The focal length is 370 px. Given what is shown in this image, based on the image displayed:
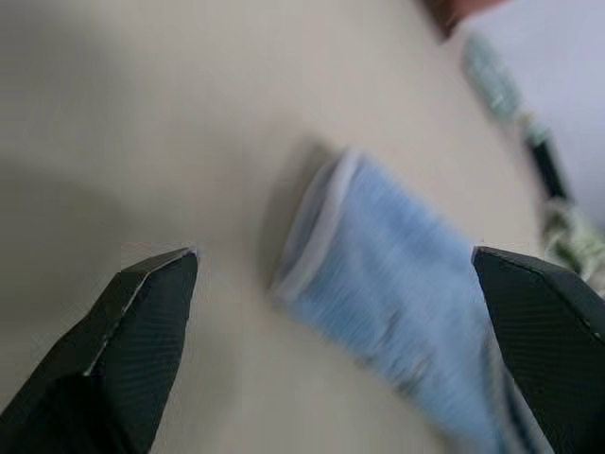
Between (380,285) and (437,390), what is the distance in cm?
7.0

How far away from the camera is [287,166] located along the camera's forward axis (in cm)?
15.6

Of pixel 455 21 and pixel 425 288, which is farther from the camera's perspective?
pixel 455 21

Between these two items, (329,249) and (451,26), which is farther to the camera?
(451,26)

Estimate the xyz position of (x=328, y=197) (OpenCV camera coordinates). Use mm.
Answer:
(11, -13, 158)

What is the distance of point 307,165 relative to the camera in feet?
0.545

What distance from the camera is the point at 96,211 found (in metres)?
0.096

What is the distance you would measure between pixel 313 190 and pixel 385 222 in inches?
1.97

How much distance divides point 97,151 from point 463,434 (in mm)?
222

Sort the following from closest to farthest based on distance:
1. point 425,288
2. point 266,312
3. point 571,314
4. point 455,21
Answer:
point 571,314 → point 266,312 → point 425,288 → point 455,21

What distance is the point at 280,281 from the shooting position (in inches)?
5.35

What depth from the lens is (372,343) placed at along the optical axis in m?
0.160

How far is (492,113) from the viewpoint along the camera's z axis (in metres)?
0.554

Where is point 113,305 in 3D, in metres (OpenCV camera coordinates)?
(-0.033, 0.013, 0.065)

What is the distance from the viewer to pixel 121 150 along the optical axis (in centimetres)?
10.5

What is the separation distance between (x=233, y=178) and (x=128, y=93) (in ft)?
0.138

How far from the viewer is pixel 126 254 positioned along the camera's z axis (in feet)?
0.324

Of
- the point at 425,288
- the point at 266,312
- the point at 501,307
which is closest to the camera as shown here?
the point at 501,307

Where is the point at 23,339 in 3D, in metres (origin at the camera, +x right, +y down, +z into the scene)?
(-0.058, 0.023, 0.077)

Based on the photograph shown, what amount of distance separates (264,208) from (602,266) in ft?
2.283

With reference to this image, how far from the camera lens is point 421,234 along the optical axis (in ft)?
0.697

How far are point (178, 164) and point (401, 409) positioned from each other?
0.473ft

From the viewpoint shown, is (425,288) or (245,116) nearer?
(245,116)
